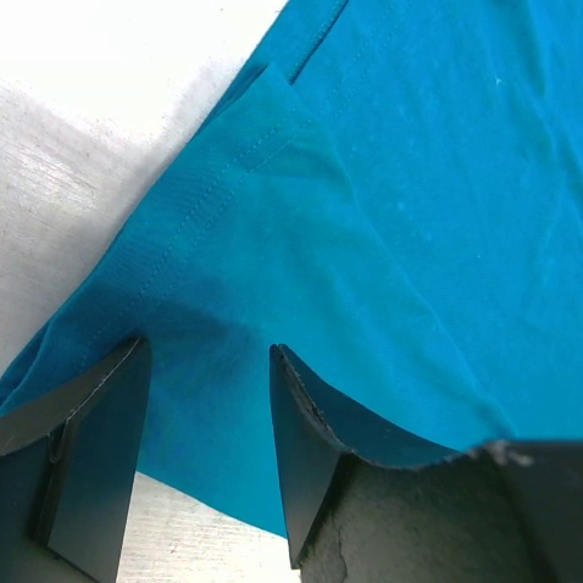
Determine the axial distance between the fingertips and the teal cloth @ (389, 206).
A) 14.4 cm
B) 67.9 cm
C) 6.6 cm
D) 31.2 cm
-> C
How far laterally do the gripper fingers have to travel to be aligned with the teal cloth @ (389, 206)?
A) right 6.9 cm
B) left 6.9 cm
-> A
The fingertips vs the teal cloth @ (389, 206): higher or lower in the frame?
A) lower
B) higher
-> A
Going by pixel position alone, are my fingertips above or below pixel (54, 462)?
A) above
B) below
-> A
